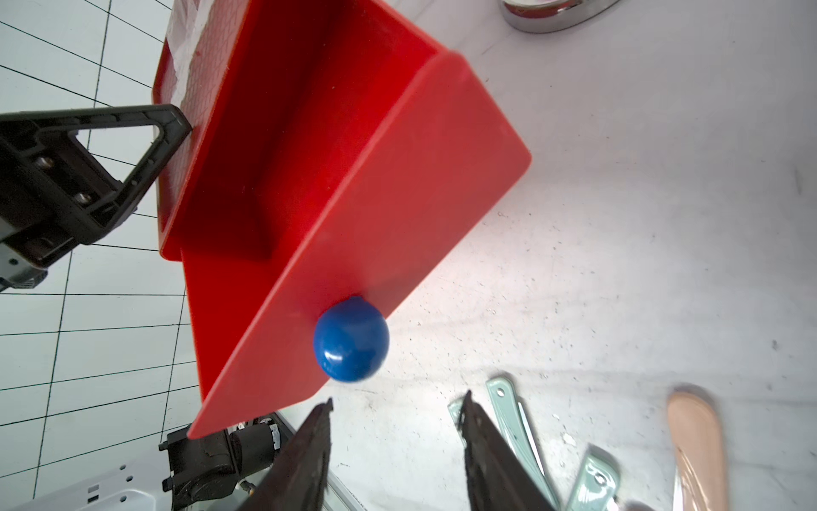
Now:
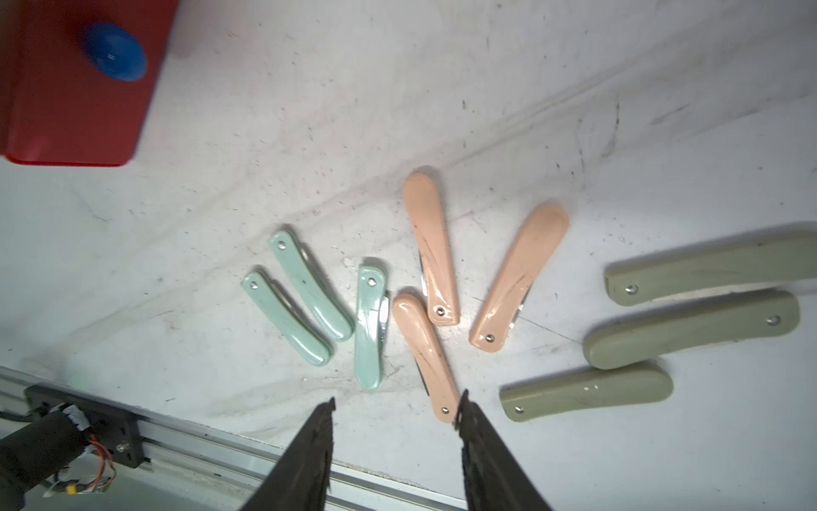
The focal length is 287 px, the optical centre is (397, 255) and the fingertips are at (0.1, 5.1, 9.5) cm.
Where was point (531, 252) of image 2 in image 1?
out of view
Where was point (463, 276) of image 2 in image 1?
out of view
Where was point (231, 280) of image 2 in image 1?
[436, 394]
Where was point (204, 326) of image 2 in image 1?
[397, 420]
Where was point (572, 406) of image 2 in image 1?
out of view
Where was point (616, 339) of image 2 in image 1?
out of view
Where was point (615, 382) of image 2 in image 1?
out of view
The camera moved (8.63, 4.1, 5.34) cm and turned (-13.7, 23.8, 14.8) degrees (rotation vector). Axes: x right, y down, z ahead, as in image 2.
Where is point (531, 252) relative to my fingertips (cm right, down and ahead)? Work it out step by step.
Match in image 1: out of view, so can't triangulate
Estimated depth ≈ 17.5 cm
Right of the camera = (x - centre x) * depth / focal length = (531 - 397) * 17.5 / 287 = 8.2 cm
Down from the camera = (y - centre y) * depth / focal length = (252 - 255) * 17.5 / 287 = -0.2 cm
From the fingertips = (right, down, depth) - fingertips = (8.2, -0.2, 17.5) - (0.1, 5.1, 9.5) = (8.1, -5.3, 8.0) cm
Between the fingers? no
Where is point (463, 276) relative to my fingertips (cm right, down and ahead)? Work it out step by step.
Match in image 1: out of view, so can't triangulate
Estimated depth ≈ 20.1 cm
Right of the camera = (x - centre x) * depth / focal length = (463 - 397) * 20.1 / 287 = 4.6 cm
Down from the camera = (y - centre y) * depth / focal length = (276 - 255) * 20.1 / 287 = 1.5 cm
From the fingertips = (right, down, depth) - fingertips = (4.6, 1.5, 20.1) - (0.1, 5.1, 9.5) = (4.5, -3.6, 10.6) cm
Between the fingers? no
